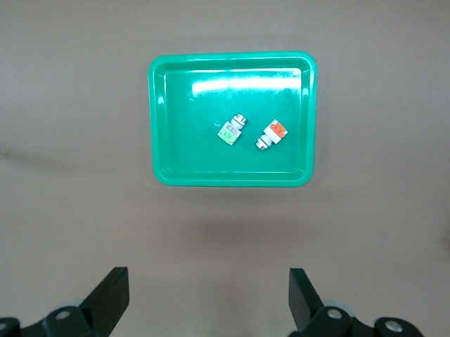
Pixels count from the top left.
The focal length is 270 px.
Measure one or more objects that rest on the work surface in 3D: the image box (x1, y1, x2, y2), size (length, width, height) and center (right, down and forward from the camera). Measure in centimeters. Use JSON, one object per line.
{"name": "green plastic tray", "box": [148, 51, 316, 187], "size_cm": [32.7, 25.9, 2.9], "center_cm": [1.3, -9.6, 55.7]}

